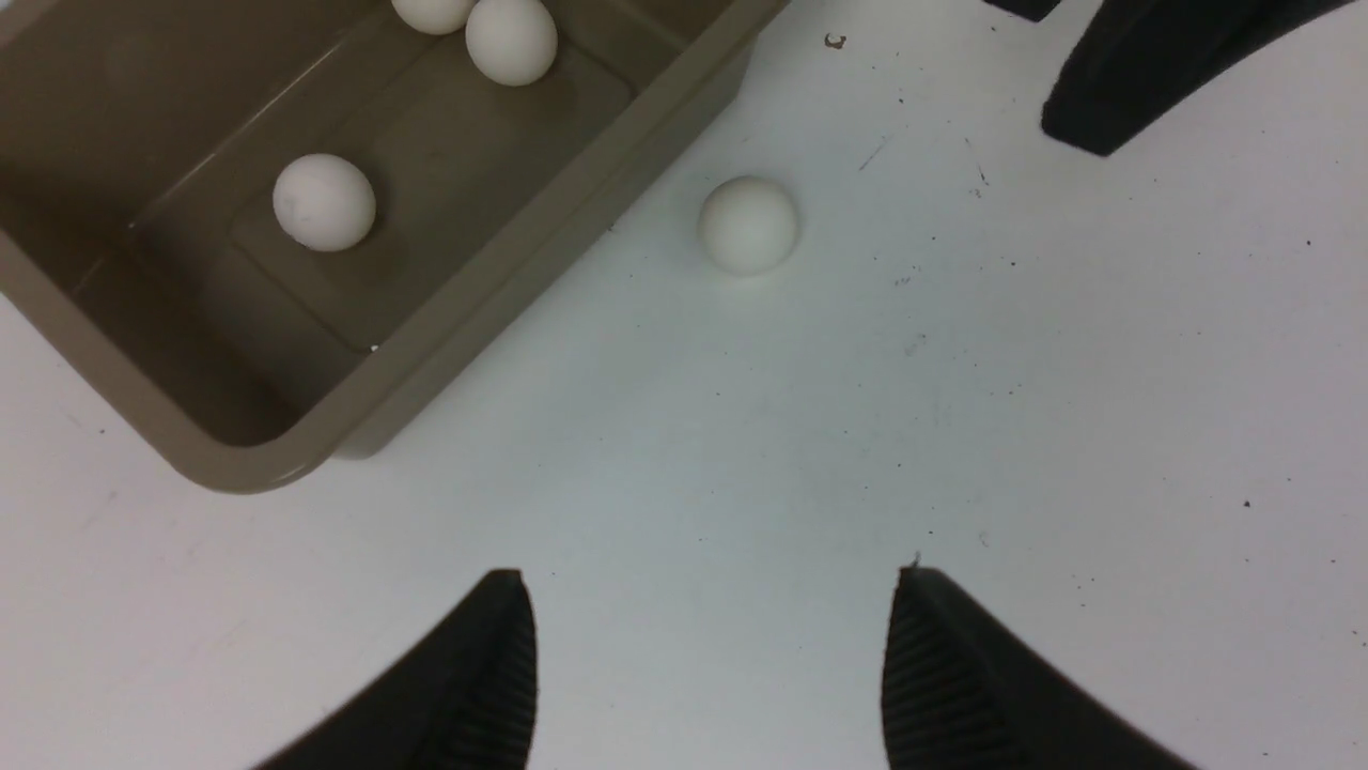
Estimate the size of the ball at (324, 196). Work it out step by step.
Real size ~ 4.0 cm
Endpoints: (324, 154), (324, 251)
Size in the image = 251 - 154 = 97 px
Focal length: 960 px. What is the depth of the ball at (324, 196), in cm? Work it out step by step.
Depth = focal length * real size / size in the image = 960 * 4.0 / 97 = 39.6 cm
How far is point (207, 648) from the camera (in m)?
0.37
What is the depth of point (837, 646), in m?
0.36
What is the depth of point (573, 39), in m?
0.47
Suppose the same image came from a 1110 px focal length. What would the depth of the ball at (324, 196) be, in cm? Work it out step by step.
Depth = focal length * real size / size in the image = 1110 * 4.0 / 97 = 45.8 cm
